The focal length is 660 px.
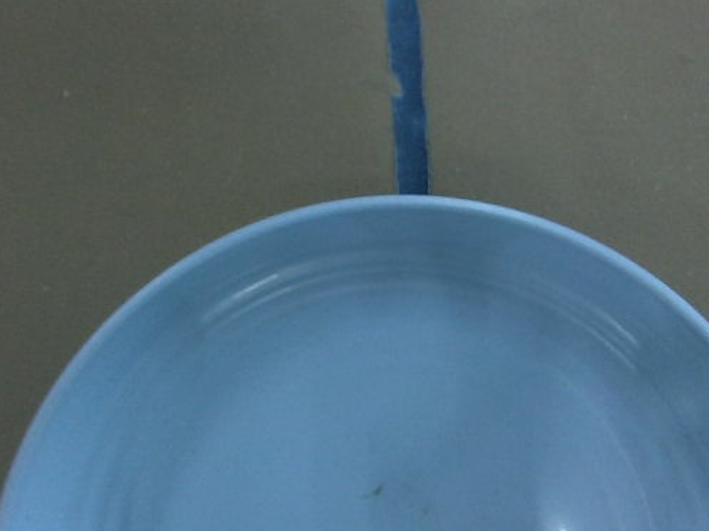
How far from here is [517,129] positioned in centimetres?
18.5

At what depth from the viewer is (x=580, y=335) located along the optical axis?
0.17 m

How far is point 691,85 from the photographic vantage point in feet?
0.60

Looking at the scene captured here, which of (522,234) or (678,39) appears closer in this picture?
(522,234)

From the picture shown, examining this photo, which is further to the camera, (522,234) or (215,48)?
(215,48)

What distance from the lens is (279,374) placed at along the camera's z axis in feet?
0.58

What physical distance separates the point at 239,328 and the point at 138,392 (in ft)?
0.10

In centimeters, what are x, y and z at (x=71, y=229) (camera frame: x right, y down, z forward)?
(-8.0, -1.0, 18.6)

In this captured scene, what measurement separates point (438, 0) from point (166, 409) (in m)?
0.14

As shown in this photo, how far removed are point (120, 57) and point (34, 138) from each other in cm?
3.4

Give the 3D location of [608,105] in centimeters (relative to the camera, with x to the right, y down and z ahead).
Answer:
(7.1, -4.5, 18.5)

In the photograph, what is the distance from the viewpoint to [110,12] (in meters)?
0.19

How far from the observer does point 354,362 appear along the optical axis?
17.7 centimetres

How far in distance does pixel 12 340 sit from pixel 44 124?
6.2cm

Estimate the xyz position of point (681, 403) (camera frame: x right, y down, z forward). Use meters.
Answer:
(0.083, 0.035, 0.167)

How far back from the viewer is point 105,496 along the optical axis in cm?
16.8

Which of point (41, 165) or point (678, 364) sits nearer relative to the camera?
point (678, 364)

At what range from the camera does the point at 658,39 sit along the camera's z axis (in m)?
0.19

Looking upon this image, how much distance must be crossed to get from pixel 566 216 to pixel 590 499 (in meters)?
0.08

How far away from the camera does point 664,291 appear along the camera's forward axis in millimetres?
156

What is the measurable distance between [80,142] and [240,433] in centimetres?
9.4
